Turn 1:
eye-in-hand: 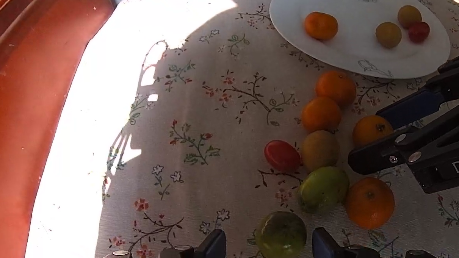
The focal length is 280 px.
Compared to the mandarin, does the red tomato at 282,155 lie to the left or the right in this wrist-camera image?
left

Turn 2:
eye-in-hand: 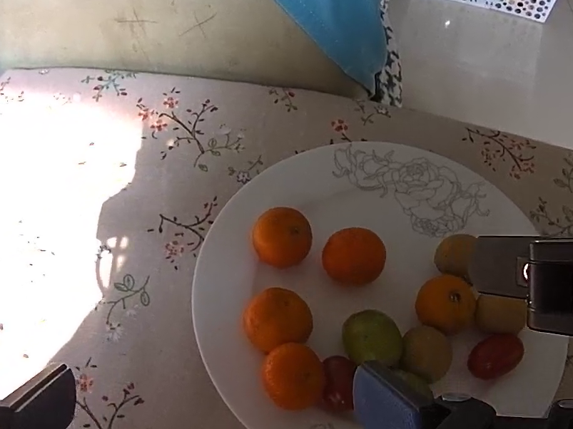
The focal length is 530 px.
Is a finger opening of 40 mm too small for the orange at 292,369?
no

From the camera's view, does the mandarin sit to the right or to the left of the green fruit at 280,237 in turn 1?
right

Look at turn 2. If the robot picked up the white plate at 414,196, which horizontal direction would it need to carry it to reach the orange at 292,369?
left

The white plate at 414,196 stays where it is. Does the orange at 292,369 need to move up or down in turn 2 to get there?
up

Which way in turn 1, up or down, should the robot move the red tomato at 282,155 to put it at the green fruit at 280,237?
down

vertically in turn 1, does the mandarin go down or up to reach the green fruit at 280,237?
down

